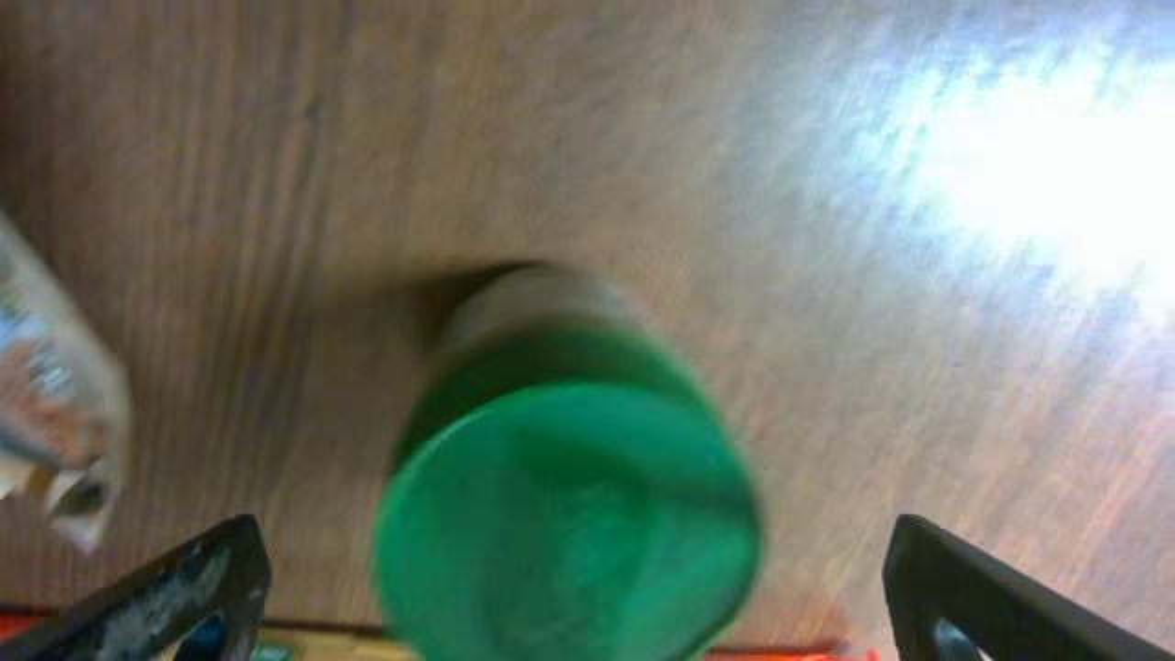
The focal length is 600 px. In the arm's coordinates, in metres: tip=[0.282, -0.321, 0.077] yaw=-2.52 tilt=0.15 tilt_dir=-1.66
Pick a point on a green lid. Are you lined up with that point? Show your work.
Green lid: at (570, 496)
Spot straight below the gripper: (578, 531)
Offset right in the picture ≈ -0.001 m
Offset up in the picture ≈ 0.007 m
Picture right, in the arm's axes = (cos(yaw), sin(yaw)) = (cos(-2.52), sin(-2.52)) = (-0.813, -0.582)
Picture up, in the arm's axes = (-sin(yaw), cos(yaw)) = (0.582, -0.813)
Move = offset right × picture right + offset up × picture up = -0.001 × (-0.813, -0.582) + 0.007 × (0.582, -0.813) = (0.005, -0.005) m
Goal = tip + move = (0.282, -0.321) + (0.005, -0.005) = (0.287, -0.326) m
Length of the move = √(0.005² + (-0.005)²) = 0.007 m
Lined up (within 0.02 m)? 0.007 < 0.02, so yes
